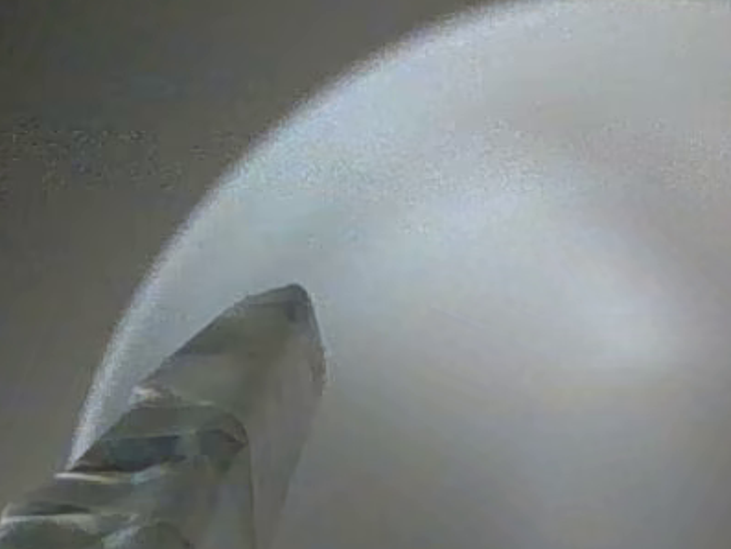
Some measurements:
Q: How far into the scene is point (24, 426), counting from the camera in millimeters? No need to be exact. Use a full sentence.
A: The estimated depth of point (24, 426) from the camera is 265 millimeters.
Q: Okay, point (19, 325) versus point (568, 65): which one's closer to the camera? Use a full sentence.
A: For point (19, 325) versus point (568, 65), closer to the camera is point (568, 65).
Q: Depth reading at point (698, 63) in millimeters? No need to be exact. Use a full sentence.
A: The camera depth at point (698, 63) is 152 millimeters.
